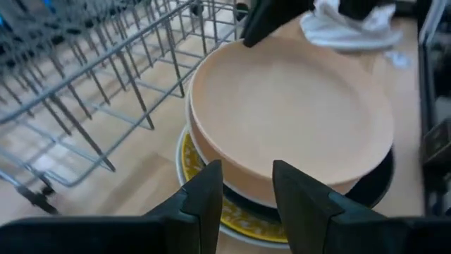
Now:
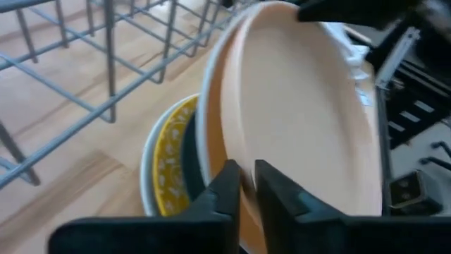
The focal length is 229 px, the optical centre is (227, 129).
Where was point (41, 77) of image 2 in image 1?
[113, 113]
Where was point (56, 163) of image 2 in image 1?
[128, 164]
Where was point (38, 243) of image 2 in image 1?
[123, 211]
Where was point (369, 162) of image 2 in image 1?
[361, 117]
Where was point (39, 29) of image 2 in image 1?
[109, 83]
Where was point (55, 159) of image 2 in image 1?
[127, 163]
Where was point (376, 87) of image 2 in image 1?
[418, 42]
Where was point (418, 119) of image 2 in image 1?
out of view
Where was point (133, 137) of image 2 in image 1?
[174, 140]
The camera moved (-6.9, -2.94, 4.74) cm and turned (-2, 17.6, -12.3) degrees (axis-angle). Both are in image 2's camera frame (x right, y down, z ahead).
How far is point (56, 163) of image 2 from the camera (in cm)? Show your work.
Match in image 1: (128, 164)
Lens distortion: small
With the camera's turn undone = (128, 164) rotated by (2, -17.6, 12.3) degrees = (23, 127)
Shift in y = 127 − 163 = -36 px
Pixels from centre = 127 − 129 = -2 px
Depth = (focal length × move down − pixels from centre × move ahead) / shift = (229 × (-2.94) − (-2) × 4.74) / (-36) = (-673.26 − (-9.48)) / (-36) = -663.78 / (-36) = 18.4 cm
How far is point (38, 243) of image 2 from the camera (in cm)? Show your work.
Match in image 1: (123, 211)
Lens distortion: small
With the camera's turn undone = (123, 211) rotated by (2, -17.6, 12.3) degrees = (3, 182)
Shift in y = 182 − 243 = -61 px
Pixels from centre = 182 − 129 = 53 px
Depth = (focal length × move down − pixels from centre × move ahead) / shift = (229 × (-2.94) − 53 × 4.74) / (-61) = (-673.26 − 251.22) / (-61) = -924.48 / (-61) = 15.2 cm
